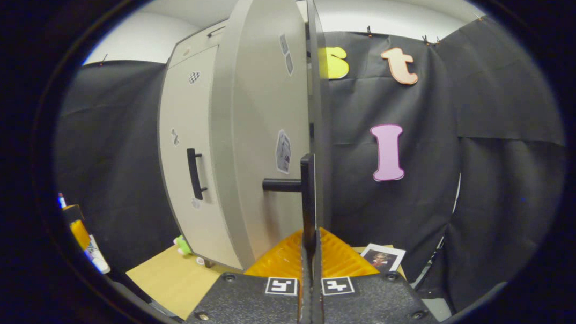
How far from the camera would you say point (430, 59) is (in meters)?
0.564

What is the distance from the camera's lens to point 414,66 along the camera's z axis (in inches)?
24.30

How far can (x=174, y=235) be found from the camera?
0.978 meters

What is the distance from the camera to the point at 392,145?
711 millimetres

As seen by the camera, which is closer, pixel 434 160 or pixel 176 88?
pixel 176 88

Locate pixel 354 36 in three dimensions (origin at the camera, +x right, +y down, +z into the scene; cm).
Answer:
(36.2, -85.8, 70.3)

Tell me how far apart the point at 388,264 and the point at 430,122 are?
0.791 metres

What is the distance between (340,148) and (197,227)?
71.2 centimetres

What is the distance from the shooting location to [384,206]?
76.6 cm

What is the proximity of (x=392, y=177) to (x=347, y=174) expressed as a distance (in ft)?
0.763

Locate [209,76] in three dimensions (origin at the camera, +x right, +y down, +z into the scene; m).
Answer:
(-0.215, -0.252, 0.370)

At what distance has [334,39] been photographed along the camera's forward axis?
0.741 meters

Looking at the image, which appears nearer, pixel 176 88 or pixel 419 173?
pixel 176 88

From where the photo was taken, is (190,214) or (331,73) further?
(331,73)

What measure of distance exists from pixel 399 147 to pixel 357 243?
2.138ft

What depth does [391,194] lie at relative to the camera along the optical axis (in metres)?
0.749

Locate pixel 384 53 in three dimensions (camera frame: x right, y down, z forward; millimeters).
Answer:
(512, -698, 662)

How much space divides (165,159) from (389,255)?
87.2 cm

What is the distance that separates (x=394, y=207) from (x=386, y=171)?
234 mm

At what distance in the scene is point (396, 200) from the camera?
74.5 cm

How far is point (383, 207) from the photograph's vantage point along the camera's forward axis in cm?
76.9
